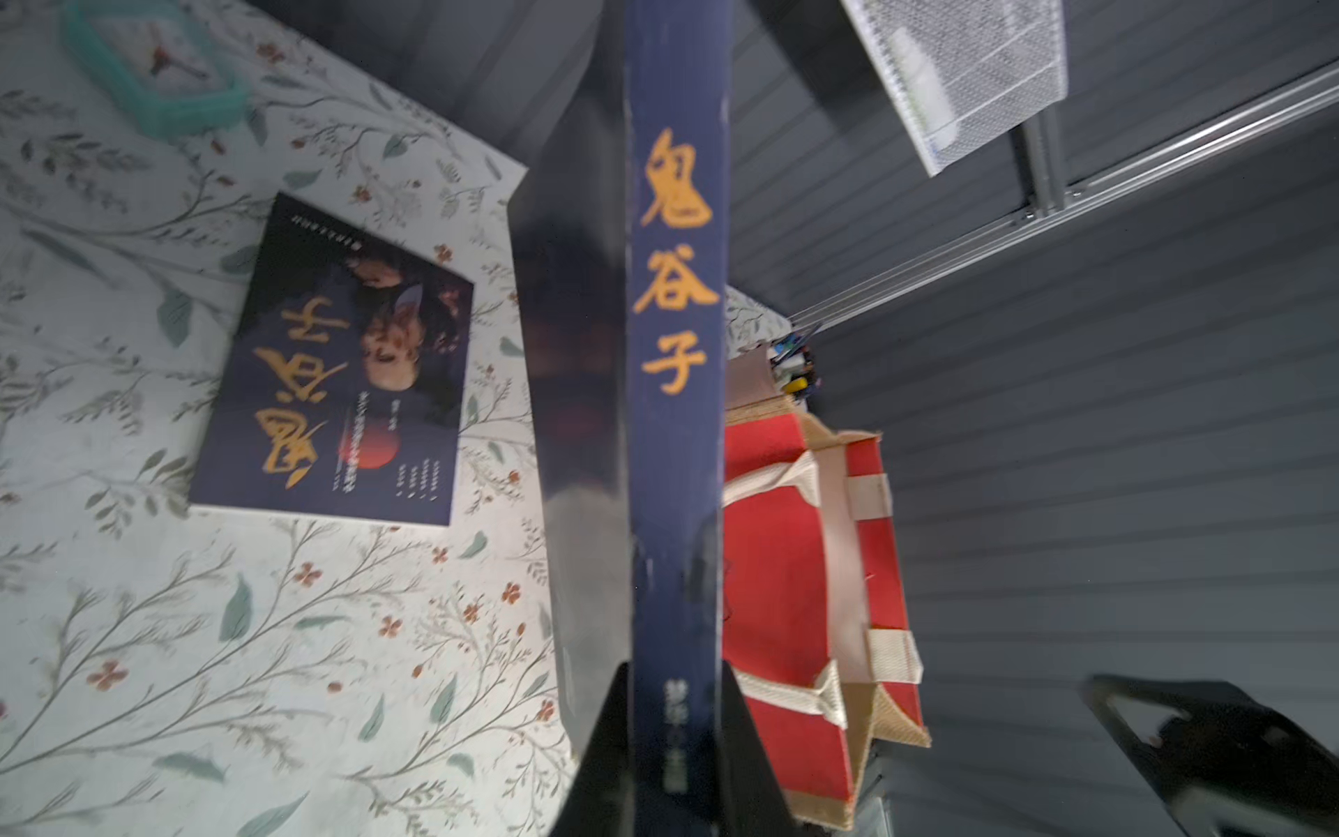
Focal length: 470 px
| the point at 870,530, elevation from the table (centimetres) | 22 |
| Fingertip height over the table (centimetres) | 31 |
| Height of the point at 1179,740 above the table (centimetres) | 38 |
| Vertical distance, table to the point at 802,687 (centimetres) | 23 |
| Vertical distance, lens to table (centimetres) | 39 |
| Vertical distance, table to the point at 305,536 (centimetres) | 0 |
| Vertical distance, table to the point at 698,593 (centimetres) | 34 |
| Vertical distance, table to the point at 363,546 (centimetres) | 0 |
